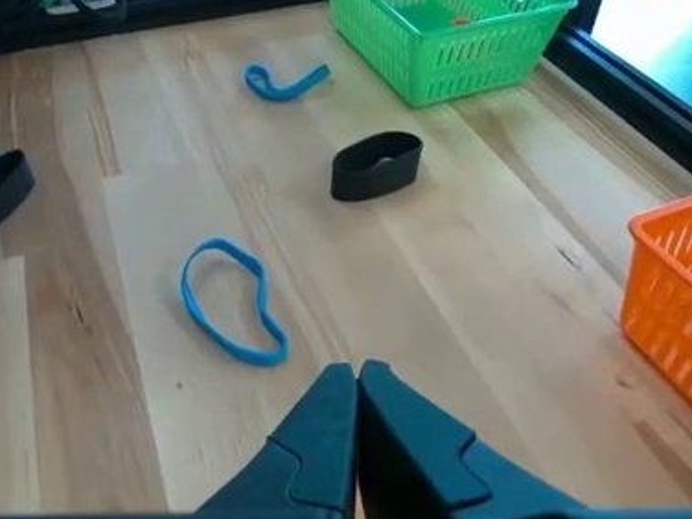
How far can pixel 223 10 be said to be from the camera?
47.0 cm

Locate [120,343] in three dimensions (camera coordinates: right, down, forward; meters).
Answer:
(-0.099, 0.037, 0.254)

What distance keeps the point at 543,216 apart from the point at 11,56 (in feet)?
1.253

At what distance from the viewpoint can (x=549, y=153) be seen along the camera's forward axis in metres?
0.363

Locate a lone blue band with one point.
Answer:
(232,300)

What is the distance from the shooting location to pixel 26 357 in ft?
0.805

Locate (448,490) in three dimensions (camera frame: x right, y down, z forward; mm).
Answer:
(10, 24, 61)

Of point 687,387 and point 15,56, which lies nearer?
point 687,387

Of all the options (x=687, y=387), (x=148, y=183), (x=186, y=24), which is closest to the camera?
(x=687, y=387)

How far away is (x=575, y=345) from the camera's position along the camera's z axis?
0.267 m

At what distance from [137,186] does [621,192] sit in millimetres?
267

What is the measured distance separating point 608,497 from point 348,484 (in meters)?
0.193

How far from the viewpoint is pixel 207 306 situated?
10.64 inches

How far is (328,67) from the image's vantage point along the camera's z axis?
0.424 metres

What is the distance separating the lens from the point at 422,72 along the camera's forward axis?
0.365m

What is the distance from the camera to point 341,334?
26.4cm

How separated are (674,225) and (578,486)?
0.365 ft

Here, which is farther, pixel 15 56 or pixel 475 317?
pixel 15 56
